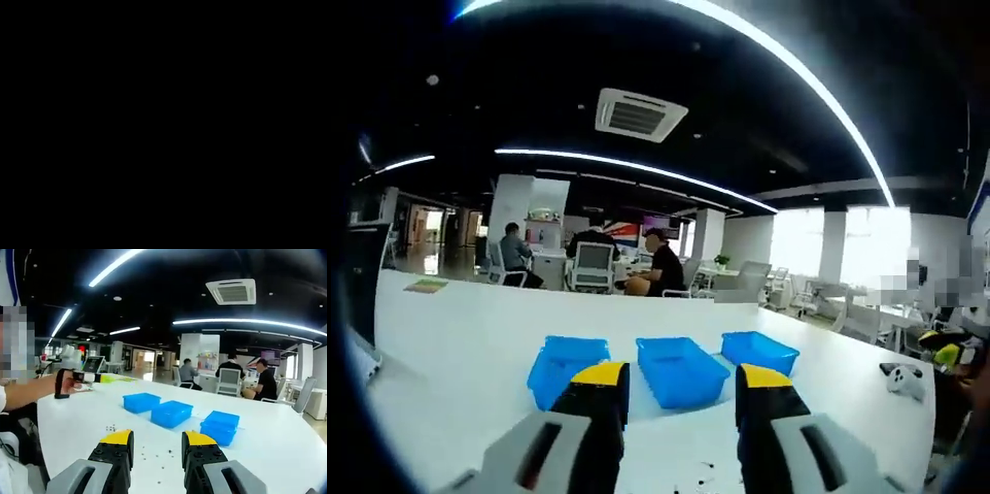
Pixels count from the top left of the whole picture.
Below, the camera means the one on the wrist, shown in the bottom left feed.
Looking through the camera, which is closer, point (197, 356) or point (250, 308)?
point (250, 308)

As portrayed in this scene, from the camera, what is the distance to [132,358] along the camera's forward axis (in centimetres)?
479.5

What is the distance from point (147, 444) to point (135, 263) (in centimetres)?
254.5

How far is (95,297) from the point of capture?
2.710 meters

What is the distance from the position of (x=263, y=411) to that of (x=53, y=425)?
105.6 centimetres

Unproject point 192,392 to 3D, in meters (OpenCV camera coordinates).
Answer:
(0.253, 0.180, 1.098)

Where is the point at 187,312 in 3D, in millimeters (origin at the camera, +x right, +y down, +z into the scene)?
(736, -1750, 3545)

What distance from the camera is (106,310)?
354.9cm

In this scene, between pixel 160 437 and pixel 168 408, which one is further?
pixel 168 408

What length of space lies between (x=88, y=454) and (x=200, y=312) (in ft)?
12.637

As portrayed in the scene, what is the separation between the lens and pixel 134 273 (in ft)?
6.282

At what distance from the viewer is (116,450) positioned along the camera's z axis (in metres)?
0.068

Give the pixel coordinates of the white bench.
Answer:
(276,449)

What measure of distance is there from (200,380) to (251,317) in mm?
2491

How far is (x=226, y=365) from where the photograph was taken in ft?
8.158

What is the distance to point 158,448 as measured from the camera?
31.4 cm

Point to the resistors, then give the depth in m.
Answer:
(169, 451), 0.301 m

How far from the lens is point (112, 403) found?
634mm

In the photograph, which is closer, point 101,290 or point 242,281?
point 242,281
